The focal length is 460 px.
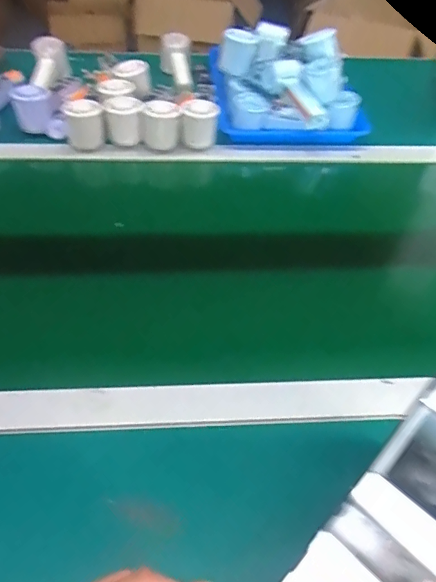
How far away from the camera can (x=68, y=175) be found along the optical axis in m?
0.804

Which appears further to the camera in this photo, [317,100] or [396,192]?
[396,192]

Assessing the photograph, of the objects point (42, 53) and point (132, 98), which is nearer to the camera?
point (132, 98)

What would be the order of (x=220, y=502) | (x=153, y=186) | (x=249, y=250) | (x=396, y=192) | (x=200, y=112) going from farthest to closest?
1. (x=396, y=192)
2. (x=153, y=186)
3. (x=200, y=112)
4. (x=249, y=250)
5. (x=220, y=502)

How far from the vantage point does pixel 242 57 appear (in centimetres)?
82.9

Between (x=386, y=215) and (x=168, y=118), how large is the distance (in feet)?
1.737

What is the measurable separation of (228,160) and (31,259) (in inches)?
14.41

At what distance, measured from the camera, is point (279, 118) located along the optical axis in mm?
774

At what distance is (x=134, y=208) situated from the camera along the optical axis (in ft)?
2.883

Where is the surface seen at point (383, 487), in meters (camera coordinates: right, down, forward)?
(0.095, 0.112, 0.264)

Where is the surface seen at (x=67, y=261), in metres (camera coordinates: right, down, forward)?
(-0.210, -0.041, 0.643)

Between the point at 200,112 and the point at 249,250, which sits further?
the point at 200,112

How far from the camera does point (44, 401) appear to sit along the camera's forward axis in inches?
17.14

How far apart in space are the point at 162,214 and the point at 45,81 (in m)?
0.342

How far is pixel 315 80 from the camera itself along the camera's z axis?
785 millimetres

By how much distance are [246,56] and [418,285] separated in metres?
0.548

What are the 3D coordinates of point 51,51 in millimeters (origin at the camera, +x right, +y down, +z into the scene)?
(-323, -465, 894)

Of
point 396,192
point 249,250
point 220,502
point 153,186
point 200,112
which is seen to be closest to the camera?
point 220,502

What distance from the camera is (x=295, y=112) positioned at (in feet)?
2.526

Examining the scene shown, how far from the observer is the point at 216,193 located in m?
0.856

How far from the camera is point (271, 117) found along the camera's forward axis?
2.529ft

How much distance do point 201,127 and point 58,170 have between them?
25.4 centimetres

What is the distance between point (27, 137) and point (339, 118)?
523 mm
